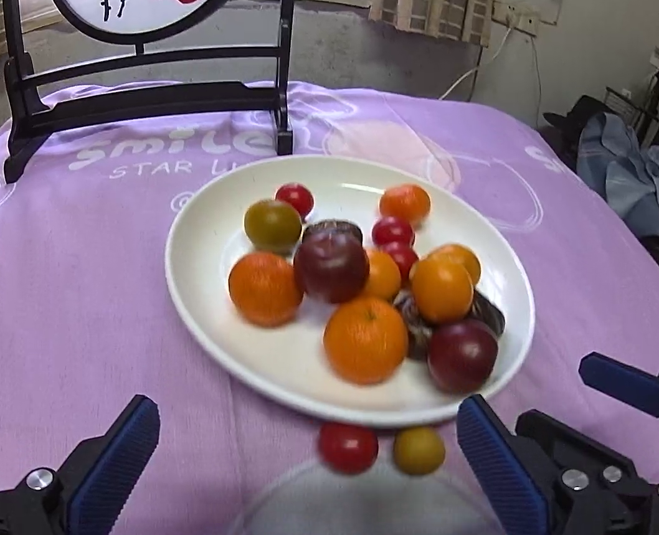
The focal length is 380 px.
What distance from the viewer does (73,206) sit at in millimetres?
293

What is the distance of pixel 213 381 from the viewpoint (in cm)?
19.9

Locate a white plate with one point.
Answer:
(201, 284)

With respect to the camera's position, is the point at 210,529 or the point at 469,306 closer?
the point at 210,529

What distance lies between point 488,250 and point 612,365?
0.164 meters

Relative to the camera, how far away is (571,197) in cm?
42.4

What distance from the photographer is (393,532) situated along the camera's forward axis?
15.1 centimetres

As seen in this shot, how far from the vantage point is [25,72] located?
1.053 ft

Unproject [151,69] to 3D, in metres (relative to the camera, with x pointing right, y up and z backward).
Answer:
(-0.481, 0.562, -0.880)

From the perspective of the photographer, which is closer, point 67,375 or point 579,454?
point 579,454

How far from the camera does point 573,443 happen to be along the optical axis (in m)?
0.105

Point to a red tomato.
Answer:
[349, 448]

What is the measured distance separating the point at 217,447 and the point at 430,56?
1.152 meters

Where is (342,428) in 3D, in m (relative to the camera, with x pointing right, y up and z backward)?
(0.007, -0.075, -0.168)

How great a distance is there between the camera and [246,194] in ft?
0.992

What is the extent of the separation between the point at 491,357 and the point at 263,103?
38.2 centimetres

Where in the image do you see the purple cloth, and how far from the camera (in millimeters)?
(2, 322), 195 millimeters

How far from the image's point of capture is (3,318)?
0.197 m

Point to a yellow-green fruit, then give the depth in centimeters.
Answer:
(419,449), 16.6 centimeters

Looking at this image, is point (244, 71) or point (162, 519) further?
point (244, 71)

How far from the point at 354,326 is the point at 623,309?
0.290 metres
